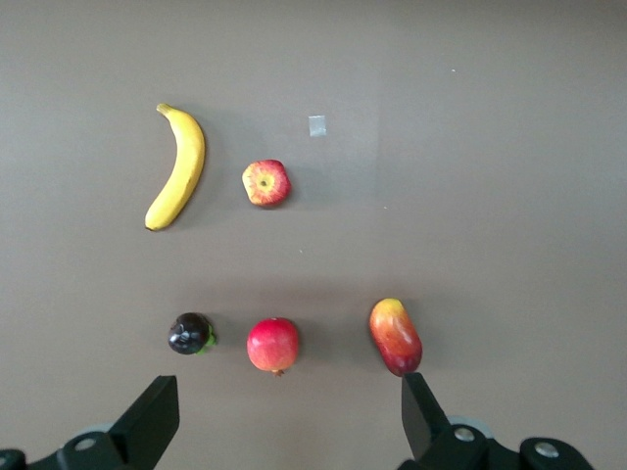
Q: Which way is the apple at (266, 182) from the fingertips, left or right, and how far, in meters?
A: Left 0.059 m
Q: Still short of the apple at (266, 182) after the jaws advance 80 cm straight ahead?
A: Nope
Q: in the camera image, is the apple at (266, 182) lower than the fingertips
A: Nope
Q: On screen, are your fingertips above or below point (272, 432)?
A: Above
